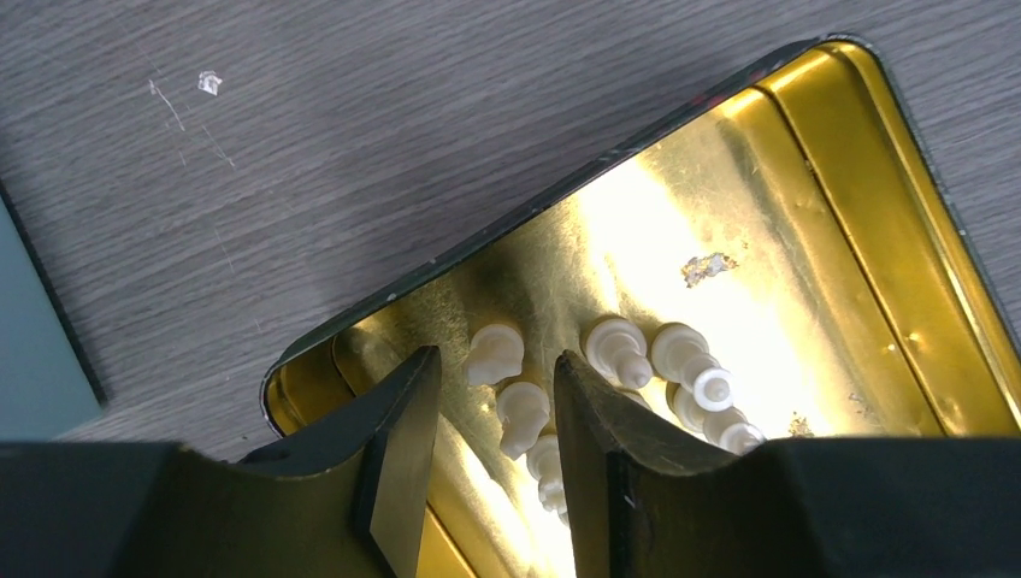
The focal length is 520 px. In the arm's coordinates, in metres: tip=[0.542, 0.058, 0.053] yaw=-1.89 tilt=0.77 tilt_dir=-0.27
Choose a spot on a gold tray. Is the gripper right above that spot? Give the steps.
Gold tray: at (778, 177)
Going straight down, the gripper lands at: (498, 342)
Gap right in the picture ~ 0.090 m
Gap up in the picture ~ 0.054 m
Picture right, in the arm's axes = (cos(yaw), sin(yaw)) = (cos(-1.89), sin(-1.89)) = (-0.314, -0.949)
Picture up, in the arm's axes = (-sin(yaw), cos(yaw)) = (0.949, -0.314)
Move = gap right * picture right + gap up * picture up = 0.090 * (-0.314, -0.949) + 0.054 * (0.949, -0.314) = (0.023, -0.102) m
New position = tip + move = (0.542, 0.058) + (0.023, -0.102) = (0.565, -0.044) m
Length of the move = sqrt(0.023**2 + (-0.102)**2) = 0.105 m
Lined up (within 0.02 m)? 0.105 >= 0.02, so no
